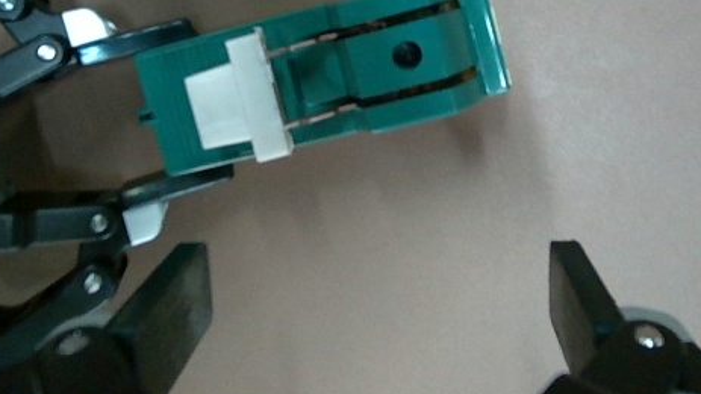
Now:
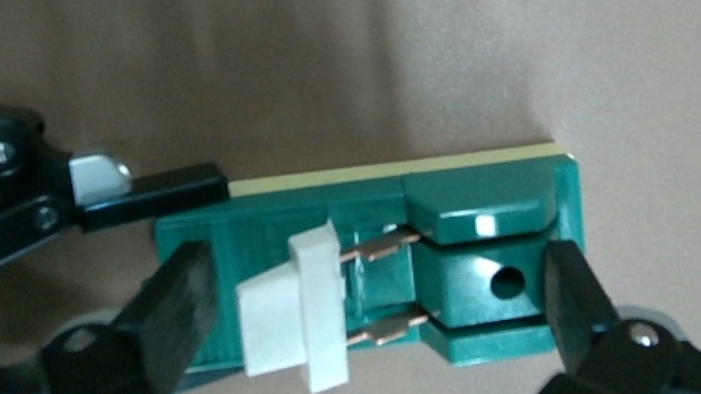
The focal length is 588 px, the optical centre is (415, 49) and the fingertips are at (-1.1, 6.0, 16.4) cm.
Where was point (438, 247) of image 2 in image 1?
[349, 36]
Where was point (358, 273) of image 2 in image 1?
[295, 74]
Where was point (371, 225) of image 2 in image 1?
[302, 35]
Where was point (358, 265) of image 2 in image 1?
[293, 68]
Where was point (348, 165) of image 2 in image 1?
[298, 9]
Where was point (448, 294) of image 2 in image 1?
[359, 70]
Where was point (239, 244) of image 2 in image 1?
[200, 63]
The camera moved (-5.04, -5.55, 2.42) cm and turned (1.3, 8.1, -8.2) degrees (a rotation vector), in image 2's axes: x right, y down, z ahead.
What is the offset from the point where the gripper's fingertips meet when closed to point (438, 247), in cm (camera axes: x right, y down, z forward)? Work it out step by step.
Match in image 1: (349, 36)
Lens distortion: small
With the camera's turn undone = (349, 36) rotated by (-1.3, -8.1, 8.2) degrees = (265, 34)
Shift in y = 34 - 247 = -213 px
Pixels from centre = 34 - 49 = -15 px
Depth = (focal length * move down - pixels from centre * move ahead) / shift = (588 * (-5.55) - (-15) * 2.42) / (-213) = (-3263.4 - (-36.3)) / (-213) = -3227.1 / (-213) = 15.2 cm
Right of the camera = (x - centre x) * depth / focal length = (438 - 415) * 15.2 / 588 = 0.6 cm
Down from the camera = (y - centre y) * depth / focal length = (247 - 49) * 15.2 / 588 = 5.1 cm
From the fingertips = (right, down, depth) - fingertips = (0.6, 5.1, 15.2) - (-1.1, 6.0, 16.4) = (1.7, -0.9, -1.2) cm
Would closing now pinch that exact spot? yes
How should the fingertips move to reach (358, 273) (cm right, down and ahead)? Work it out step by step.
Match in image 1: (295, 74)
Lens distortion: small
With the camera's turn undone = (295, 74) rotated by (-1.3, -8.1, 8.2) degrees = (202, 64)
Shift in y = 64 - 273 = -209 px
Pixels from centre = 64 - 49 = 15 px
Depth = (focal length * move down - pixels from centre * move ahead) / shift = (588 * (-5.55) - 15 * 2.42) / (-209) = (-3263.4 - 36.3) / (-209) = -3299.7 / (-209) = 15.8 cm
Right of the camera = (x - centre x) * depth / focal length = (358 - 415) * 15.8 / 588 = -1.5 cm
Down from the camera = (y - centre y) * depth / focal length = (273 - 49) * 15.8 / 588 = 6.0 cm
From the fingertips = (right, down, depth) - fingertips = (-1.5, 6.0, 15.8) - (-1.1, 6.0, 16.4) = (-0.4, 0.0, -0.6) cm
Would closing now pinch that exact spot? yes
